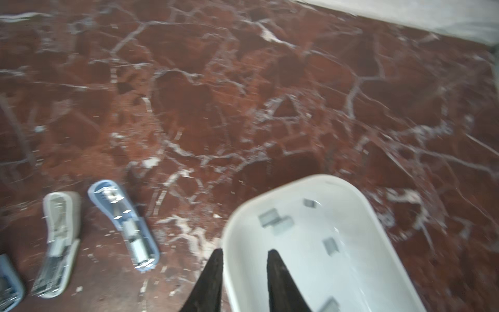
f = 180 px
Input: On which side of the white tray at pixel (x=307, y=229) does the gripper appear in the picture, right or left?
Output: Left.
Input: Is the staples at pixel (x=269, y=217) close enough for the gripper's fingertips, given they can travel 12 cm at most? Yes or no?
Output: No.
